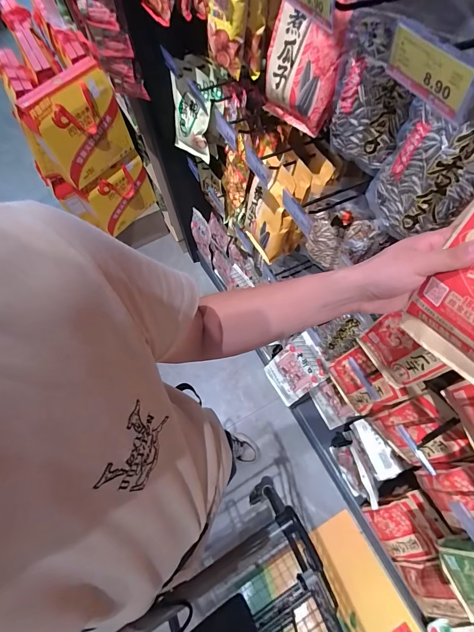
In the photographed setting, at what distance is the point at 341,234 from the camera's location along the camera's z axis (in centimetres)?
75.9

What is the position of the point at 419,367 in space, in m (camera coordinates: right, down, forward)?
(0.312, 0.089, 0.539)

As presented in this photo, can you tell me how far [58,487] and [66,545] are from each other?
51mm

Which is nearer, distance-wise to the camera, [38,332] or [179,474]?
[38,332]

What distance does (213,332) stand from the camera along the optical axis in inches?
14.92

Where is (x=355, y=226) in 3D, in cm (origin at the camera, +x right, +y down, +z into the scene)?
(27.5, -20.9, 73.2)

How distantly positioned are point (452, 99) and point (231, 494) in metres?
1.395

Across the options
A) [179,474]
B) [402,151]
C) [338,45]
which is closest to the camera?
[179,474]

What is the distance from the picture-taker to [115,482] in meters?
0.221

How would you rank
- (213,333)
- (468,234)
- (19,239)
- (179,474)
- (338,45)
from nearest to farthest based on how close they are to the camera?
(19,239)
(468,234)
(179,474)
(213,333)
(338,45)

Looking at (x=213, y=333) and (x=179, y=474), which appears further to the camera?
(x=213, y=333)

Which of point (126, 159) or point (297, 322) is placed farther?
point (126, 159)

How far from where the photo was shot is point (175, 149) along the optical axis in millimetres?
1145

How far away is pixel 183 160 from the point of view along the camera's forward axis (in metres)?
1.176

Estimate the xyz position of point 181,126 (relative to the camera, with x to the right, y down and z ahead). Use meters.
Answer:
(-0.181, -0.612, 1.020)

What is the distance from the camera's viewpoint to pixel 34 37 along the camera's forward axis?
1229 millimetres

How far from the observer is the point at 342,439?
3.972ft

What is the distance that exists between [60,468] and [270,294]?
0.255 metres

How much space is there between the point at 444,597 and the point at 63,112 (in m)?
1.895

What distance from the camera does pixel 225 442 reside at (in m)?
0.577

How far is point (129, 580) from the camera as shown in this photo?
29.9cm

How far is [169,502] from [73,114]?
130.6 centimetres

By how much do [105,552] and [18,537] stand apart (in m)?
0.087
